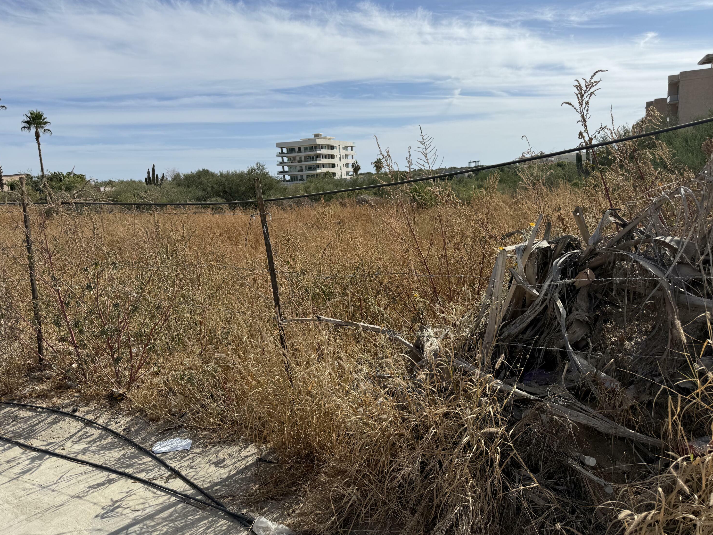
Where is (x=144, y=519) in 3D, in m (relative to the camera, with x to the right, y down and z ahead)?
(-1.16, 1.38, 2.85)

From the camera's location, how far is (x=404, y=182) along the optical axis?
11.7 ft

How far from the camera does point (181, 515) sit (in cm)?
286

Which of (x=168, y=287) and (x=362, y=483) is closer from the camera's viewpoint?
(x=362, y=483)

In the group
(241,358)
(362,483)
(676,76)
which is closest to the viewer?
(362,483)

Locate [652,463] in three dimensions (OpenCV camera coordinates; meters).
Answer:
(1.29, 0.86, 2.28)

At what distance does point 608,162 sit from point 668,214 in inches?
142

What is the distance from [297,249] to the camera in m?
5.80

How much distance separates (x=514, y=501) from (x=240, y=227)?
843 cm

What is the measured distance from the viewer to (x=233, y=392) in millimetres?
3820

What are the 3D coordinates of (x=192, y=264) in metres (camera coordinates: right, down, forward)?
(-1.67, -0.03, 5.29)

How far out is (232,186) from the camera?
85.2ft

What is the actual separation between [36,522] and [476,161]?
548 centimetres

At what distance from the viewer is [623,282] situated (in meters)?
2.68

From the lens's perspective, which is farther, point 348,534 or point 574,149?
point 574,149

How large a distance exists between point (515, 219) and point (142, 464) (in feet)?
13.2

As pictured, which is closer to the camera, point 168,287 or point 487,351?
point 487,351

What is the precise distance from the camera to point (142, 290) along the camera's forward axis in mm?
4616

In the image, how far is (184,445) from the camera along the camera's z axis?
358cm

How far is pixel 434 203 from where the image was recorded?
5496mm

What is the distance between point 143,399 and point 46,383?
135 cm

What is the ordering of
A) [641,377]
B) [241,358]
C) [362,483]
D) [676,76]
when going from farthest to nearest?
[676,76], [241,358], [362,483], [641,377]

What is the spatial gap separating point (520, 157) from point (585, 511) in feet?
11.1
